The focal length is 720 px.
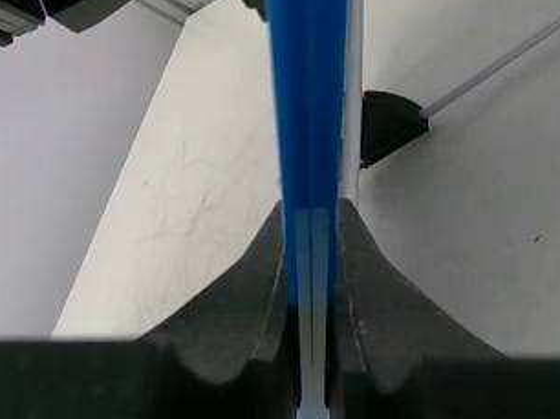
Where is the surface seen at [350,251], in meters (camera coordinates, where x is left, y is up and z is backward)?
(-0.011, -0.006, -0.112)

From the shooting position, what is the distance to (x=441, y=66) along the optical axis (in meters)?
0.351

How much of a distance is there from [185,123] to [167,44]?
0.241m

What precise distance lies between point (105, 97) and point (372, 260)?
2.527ft

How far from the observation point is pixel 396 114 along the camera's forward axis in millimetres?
343

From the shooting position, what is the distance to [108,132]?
0.836 metres

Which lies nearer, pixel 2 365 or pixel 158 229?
pixel 2 365

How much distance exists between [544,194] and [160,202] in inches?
16.75

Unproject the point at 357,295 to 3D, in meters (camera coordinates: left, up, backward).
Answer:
(-0.010, -0.011, -0.094)

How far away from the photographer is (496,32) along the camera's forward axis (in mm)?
324

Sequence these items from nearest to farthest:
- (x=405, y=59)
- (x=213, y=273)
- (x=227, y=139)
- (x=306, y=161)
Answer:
(x=306, y=161), (x=405, y=59), (x=213, y=273), (x=227, y=139)

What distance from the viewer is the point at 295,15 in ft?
0.199

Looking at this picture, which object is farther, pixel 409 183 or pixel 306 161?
pixel 409 183

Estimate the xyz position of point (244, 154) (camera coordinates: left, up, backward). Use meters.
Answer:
(0.026, 0.041, -0.523)

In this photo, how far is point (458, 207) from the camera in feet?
0.992

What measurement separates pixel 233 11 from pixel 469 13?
382 mm

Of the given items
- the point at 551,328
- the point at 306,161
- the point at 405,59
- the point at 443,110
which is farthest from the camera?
the point at 405,59

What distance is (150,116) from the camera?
0.793 metres

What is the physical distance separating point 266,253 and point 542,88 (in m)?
0.213

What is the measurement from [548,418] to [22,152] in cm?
81.8

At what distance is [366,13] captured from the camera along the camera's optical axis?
1.461 feet

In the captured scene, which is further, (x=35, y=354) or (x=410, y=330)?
(x=410, y=330)

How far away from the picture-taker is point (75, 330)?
0.698m
